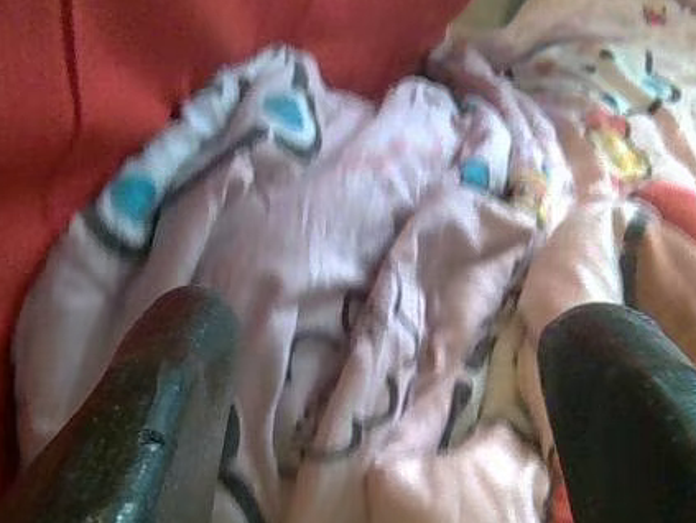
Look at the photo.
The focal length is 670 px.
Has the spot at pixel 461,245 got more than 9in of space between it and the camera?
Yes
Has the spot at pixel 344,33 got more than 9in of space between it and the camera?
Yes
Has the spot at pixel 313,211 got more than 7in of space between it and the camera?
Yes
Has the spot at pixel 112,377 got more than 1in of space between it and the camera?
Yes
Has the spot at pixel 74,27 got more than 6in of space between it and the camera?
Yes
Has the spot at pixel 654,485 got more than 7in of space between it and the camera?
No
